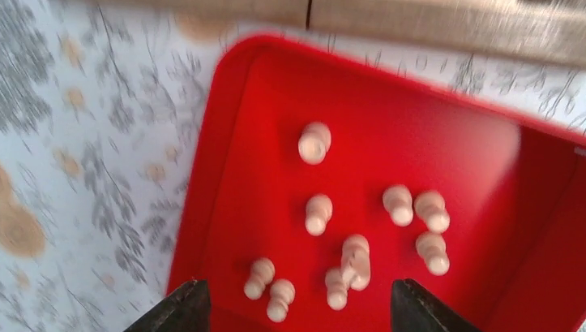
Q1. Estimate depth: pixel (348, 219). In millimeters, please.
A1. About 212 millimeters

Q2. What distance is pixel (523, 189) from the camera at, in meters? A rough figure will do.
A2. About 0.19 meters

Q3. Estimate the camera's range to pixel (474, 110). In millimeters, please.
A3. About 184 millimeters

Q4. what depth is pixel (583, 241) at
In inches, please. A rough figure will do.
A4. About 6 inches

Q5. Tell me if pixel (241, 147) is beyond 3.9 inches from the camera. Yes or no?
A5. Yes

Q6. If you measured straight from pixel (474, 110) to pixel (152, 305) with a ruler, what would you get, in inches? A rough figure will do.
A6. About 10 inches

